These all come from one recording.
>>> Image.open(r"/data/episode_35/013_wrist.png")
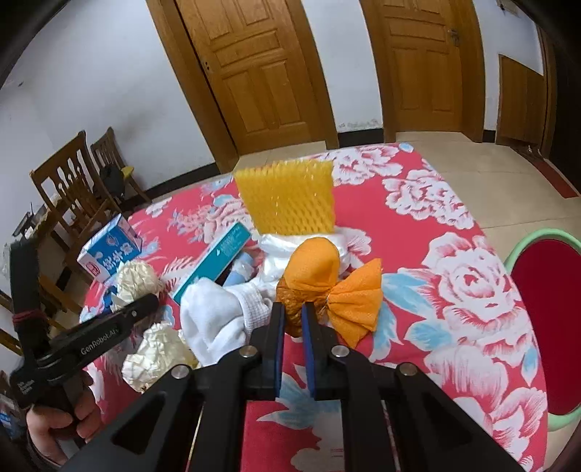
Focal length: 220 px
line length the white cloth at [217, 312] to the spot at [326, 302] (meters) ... 0.064
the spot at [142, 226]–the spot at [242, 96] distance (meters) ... 1.635
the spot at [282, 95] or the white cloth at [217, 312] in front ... white cloth at [217, 312]
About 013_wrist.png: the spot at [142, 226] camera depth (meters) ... 0.353
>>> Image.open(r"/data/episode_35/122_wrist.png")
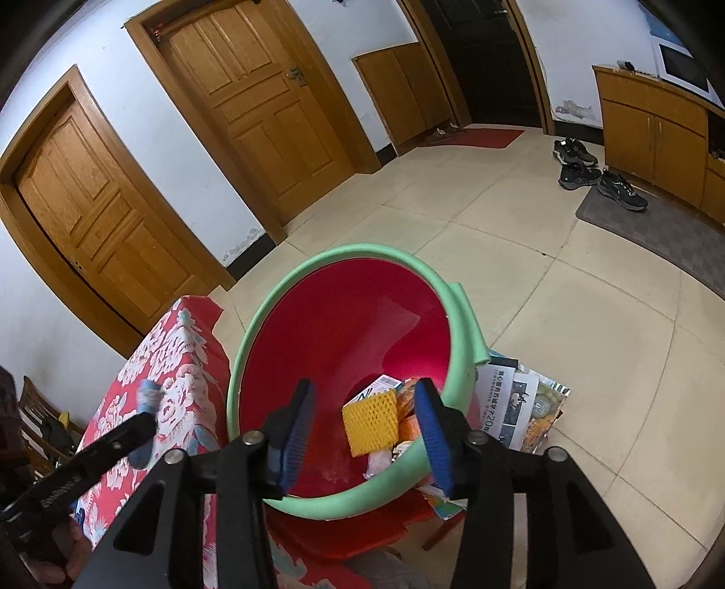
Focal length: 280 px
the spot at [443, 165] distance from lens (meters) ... 1.541
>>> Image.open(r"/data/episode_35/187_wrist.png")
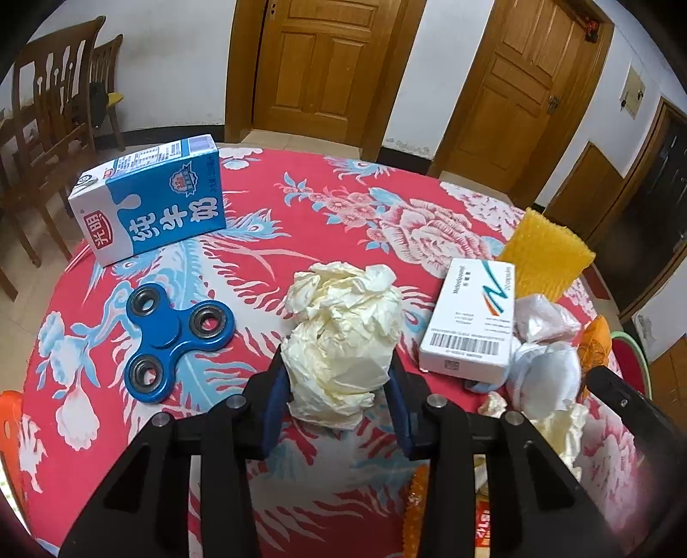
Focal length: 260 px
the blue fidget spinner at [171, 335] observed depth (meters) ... 0.114
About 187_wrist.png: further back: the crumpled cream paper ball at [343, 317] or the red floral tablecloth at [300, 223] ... red floral tablecloth
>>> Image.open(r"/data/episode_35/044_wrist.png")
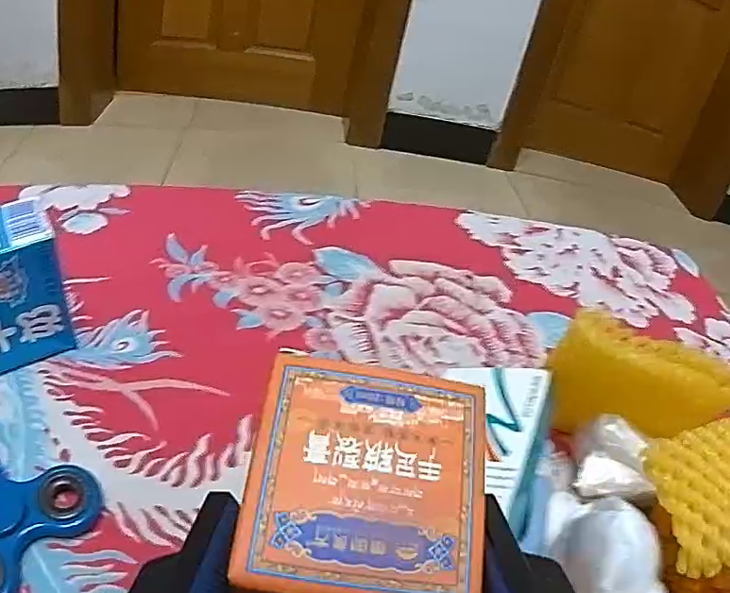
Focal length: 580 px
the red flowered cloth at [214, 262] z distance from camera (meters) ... 0.313
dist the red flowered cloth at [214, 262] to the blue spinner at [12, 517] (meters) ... 0.179
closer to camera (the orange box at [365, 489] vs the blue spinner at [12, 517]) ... orange box
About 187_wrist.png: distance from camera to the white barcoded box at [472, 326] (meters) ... 0.131
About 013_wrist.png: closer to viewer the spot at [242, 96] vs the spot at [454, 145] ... spot at [454, 145]
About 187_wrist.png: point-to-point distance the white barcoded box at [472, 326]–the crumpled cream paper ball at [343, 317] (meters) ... 0.083
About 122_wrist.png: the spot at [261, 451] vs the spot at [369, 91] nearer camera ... spot at [261, 451]
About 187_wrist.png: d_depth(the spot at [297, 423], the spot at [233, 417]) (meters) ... 0.045
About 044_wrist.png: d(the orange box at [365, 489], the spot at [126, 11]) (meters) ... 1.960
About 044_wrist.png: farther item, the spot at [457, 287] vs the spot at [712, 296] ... spot at [712, 296]
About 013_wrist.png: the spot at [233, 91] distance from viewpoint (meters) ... 1.411
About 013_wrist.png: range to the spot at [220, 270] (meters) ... 0.178
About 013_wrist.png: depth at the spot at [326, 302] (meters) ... 0.121
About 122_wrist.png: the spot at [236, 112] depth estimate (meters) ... 1.322
